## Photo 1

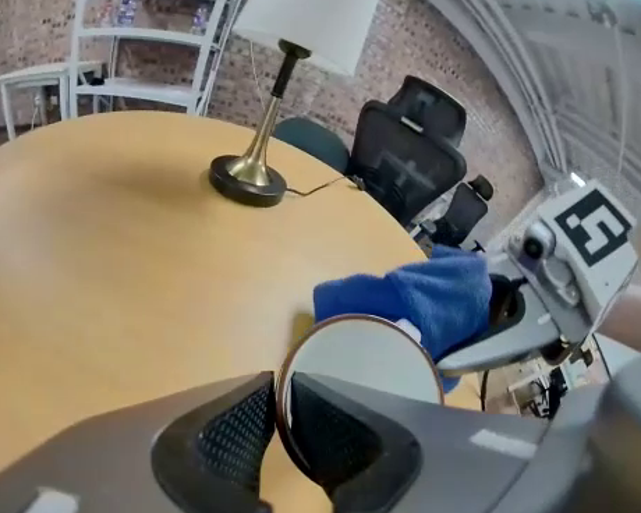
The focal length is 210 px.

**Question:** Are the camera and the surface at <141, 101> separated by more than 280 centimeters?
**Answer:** nope

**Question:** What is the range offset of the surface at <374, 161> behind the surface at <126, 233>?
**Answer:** Around 78.6 centimeters deeper.

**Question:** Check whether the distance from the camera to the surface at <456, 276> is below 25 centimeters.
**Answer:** yep

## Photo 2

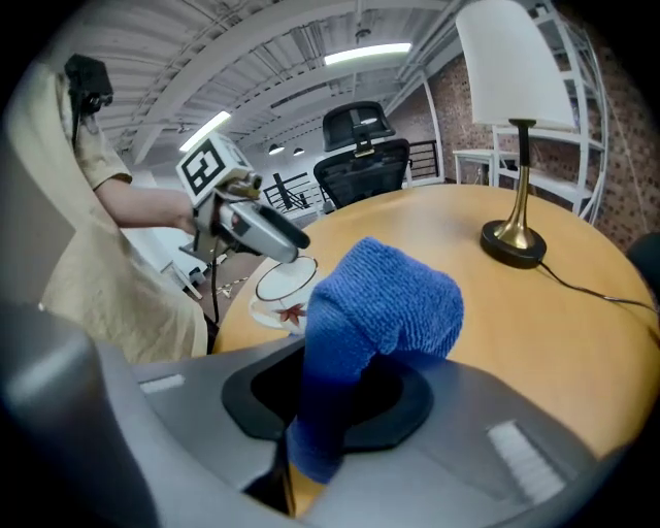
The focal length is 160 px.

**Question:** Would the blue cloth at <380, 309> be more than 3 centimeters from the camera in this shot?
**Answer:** yep

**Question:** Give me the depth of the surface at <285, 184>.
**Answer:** Close to 367.5 centimeters.

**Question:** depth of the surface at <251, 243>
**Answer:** It's about 16.6 centimeters away.

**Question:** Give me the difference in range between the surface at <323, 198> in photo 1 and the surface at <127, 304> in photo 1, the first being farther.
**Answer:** 32.5 centimeters farther.

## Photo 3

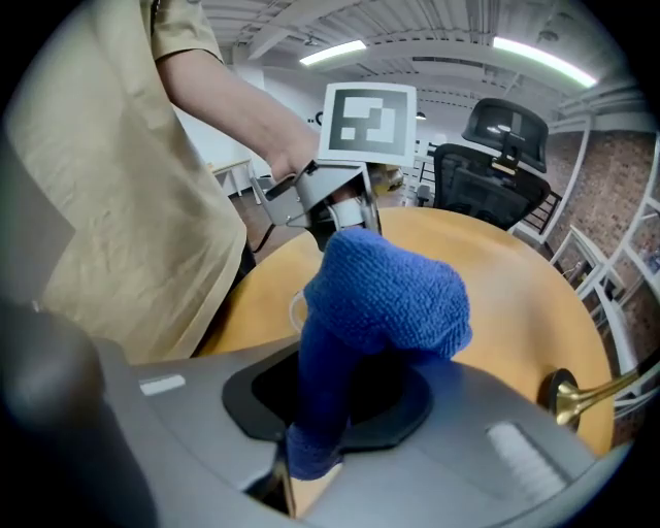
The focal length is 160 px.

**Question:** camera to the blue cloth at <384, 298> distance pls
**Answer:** Approximately 6.1 centimeters.

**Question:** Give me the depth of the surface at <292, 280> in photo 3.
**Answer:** 25.7 centimeters or so.

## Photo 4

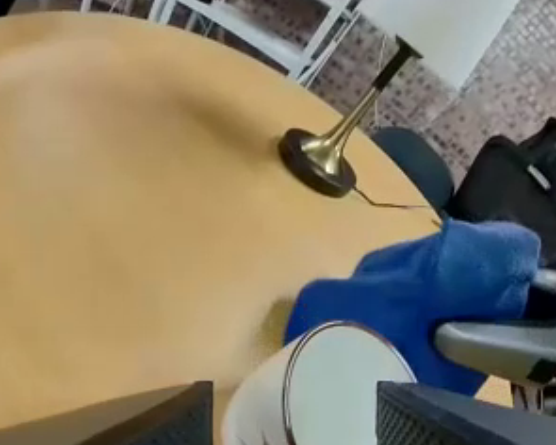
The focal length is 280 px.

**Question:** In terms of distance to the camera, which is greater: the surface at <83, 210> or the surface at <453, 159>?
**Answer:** The surface at <453, 159>.

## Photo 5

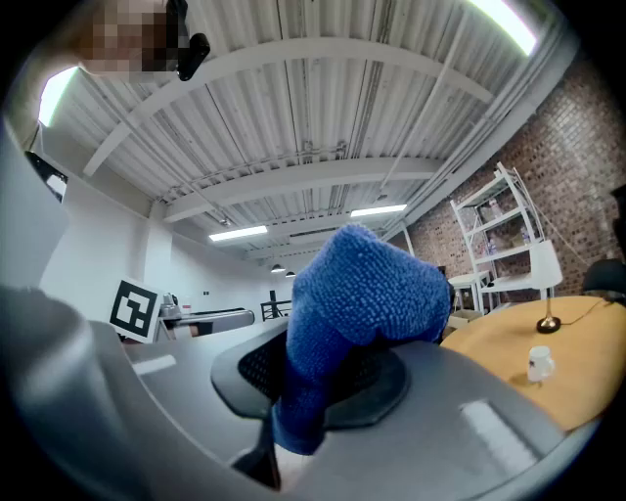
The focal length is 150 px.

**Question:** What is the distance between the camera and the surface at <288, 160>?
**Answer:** About 187.9 centimeters.

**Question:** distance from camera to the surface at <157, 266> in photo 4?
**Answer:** Its depth is about 19.4 centimeters.

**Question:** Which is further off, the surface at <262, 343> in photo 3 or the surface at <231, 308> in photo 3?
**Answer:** The more distant is the surface at <231, 308> in photo 3.

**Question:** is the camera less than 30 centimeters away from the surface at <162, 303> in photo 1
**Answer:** yep

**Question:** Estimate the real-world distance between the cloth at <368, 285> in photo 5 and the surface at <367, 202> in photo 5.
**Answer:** Roughly 361.3 centimeters in a straight line.

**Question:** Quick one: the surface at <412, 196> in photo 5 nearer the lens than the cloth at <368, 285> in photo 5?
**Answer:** nope

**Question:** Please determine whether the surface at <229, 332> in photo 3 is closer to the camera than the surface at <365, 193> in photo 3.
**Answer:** nope

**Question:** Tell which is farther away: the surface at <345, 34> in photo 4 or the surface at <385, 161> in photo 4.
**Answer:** the surface at <345, 34> in photo 4

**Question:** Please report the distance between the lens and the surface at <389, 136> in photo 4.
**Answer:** That's 111.1 centimeters.

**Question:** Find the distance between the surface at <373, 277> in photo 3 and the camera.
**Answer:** Roughly 6.3 centimeters.

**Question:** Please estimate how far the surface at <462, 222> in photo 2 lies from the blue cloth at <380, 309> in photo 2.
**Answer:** Somewhere around 38.2 centimeters.

